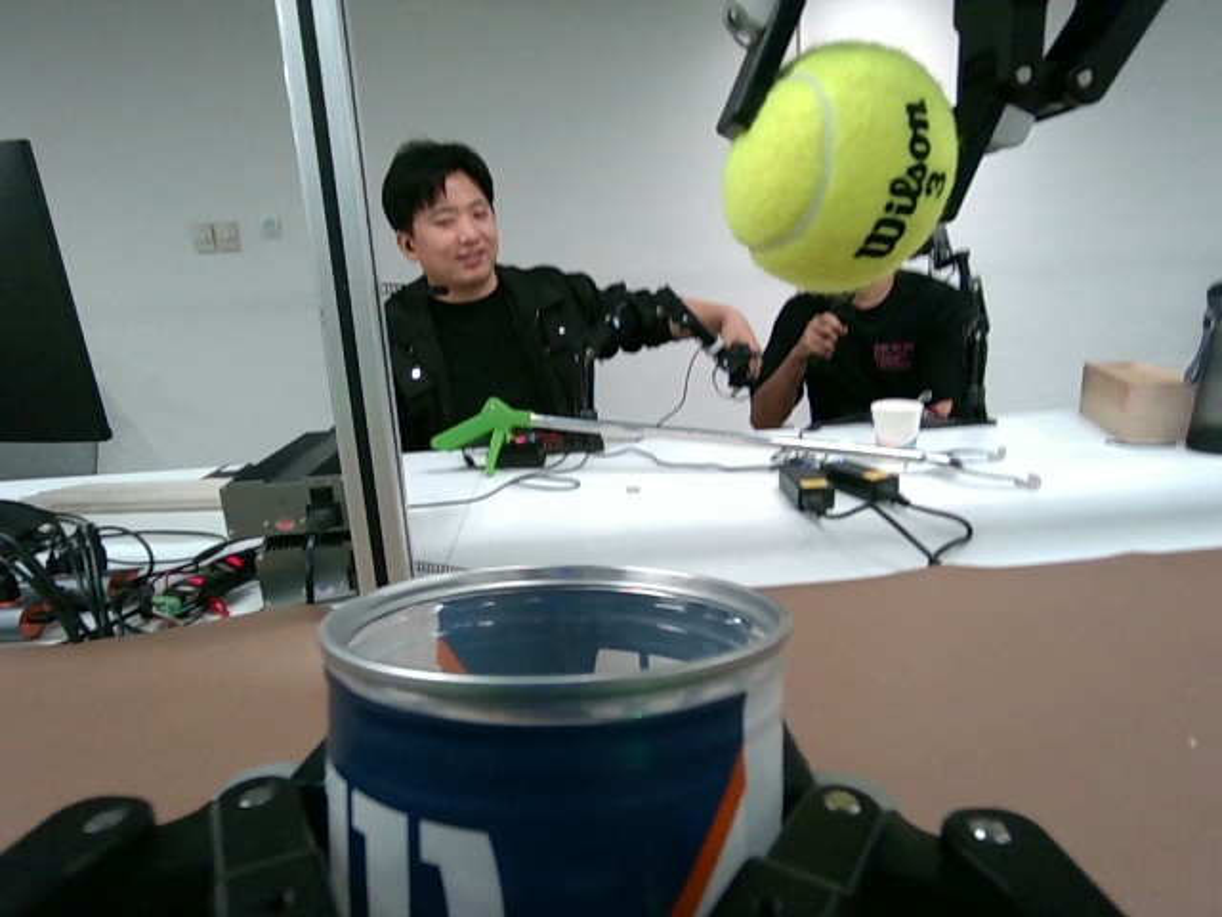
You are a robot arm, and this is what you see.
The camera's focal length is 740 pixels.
Width-wise, the held ball comes in at 3 inches.
Measured point to point, the can at pixel (556, 747) and the held ball at pixel (841, 161) are 10 inches apart.
The can sits 3 inches from the camera.
